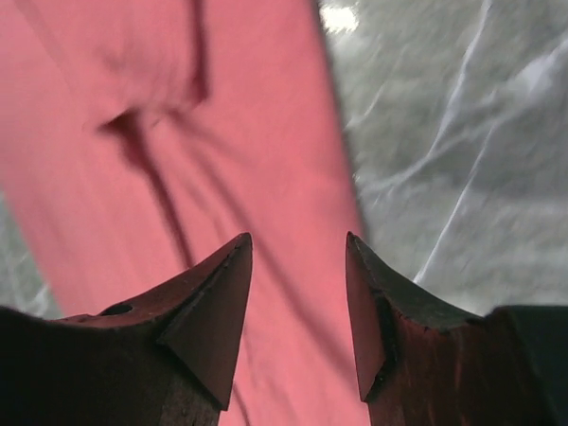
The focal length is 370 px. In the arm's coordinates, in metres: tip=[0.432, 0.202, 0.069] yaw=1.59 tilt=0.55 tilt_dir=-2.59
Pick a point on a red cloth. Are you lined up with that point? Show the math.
Red cloth: pixel (189, 162)
Going straight down, the gripper lands at: (330, 195)
Error right in the picture ~ -0.081 m
Error up in the picture ~ 0.011 m
Picture right, in the arm's axes = (cos(yaw), sin(yaw)) = (cos(1.59), sin(1.59)) = (-0.019, 1.000)
Picture up, in the arm's axes = (-sin(yaw), cos(yaw)) = (-1.000, -0.019)
Move = error right * picture right + error up * picture up = -0.081 * (-0.019, 1.000) + 0.011 * (-1.000, -0.019) = (-0.009, -0.081) m
Goal = tip + move = (0.432, 0.202) + (-0.009, -0.081) = (0.423, 0.121) m
Distance to move = sqrt((-0.009)**2 + (-0.081)**2) = 0.081 m
Lined up (within 0.02 m)? 0.081 >= 0.02, so no
